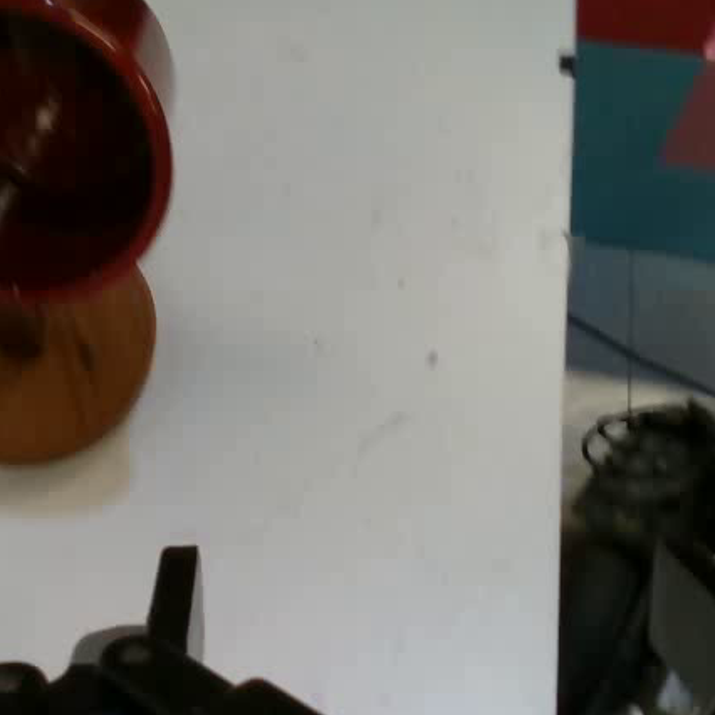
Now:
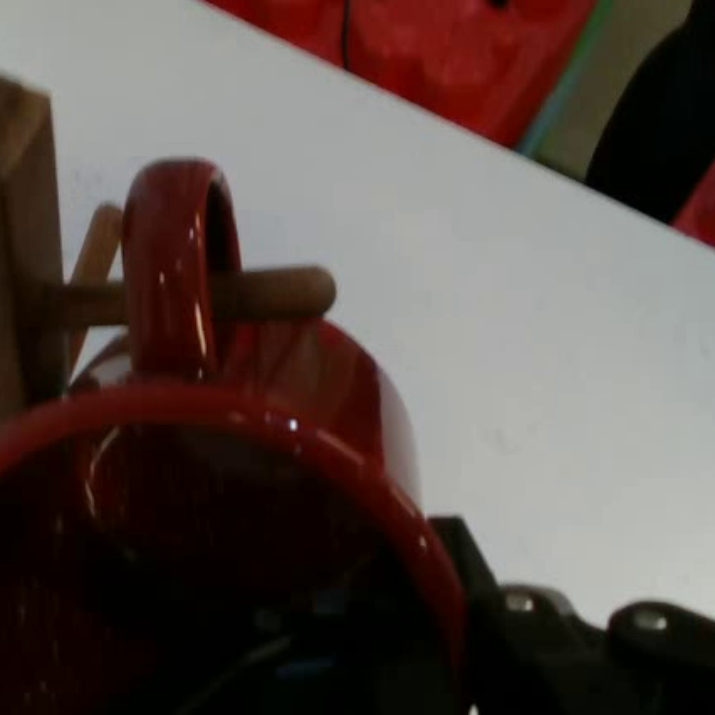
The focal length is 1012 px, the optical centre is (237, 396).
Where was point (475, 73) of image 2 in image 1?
out of view
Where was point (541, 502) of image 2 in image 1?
[341, 85]
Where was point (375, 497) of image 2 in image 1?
moved
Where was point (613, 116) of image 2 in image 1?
out of view
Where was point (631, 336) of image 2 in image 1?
out of view
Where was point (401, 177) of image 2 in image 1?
out of view
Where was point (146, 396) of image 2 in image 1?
out of view
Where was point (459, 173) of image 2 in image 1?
out of view
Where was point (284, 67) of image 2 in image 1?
out of view
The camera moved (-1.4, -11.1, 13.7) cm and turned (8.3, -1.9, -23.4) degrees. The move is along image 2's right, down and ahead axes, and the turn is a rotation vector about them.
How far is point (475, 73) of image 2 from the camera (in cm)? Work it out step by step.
Same point in image 1: out of view, so can't triangulate
Depth by eye ≈ 75.9 cm
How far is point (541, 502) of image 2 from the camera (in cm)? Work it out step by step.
Same point in image 1: (341, 85)
Lens distortion: small
Without the rotation = (341, 85) rotated by (-8.3, 1.9, 23.4) degrees = (454, 306)
Shift in y = 306 - 502 = -196 px
Pixels from centre = 306 - 396 = -90 px
Depth = (focal length * move down - pixels from centre * move ahead) / shift = (1012 * (-11.1) - (-90) * 13.7) / (-196) = (-11233.2 - (-1233)) / (-196) = -10000.2 / (-196) = 51.0 cm
